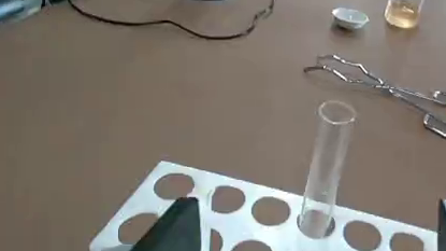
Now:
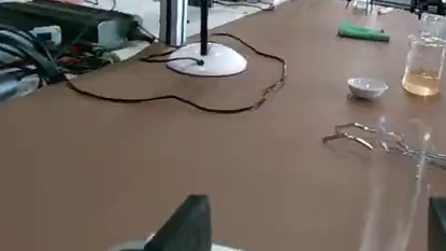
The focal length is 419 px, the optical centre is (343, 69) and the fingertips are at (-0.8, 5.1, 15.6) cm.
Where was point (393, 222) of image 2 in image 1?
[333, 156]
